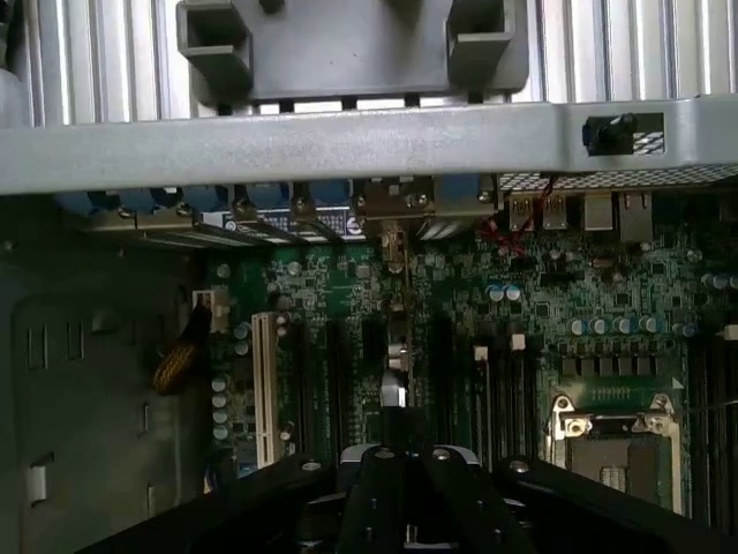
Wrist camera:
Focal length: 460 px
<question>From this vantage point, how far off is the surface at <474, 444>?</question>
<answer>Approx. 0.259 meters</answer>
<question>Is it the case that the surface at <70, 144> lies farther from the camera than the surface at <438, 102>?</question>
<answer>No</answer>
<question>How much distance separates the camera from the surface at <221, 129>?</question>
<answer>Approx. 0.111 meters</answer>
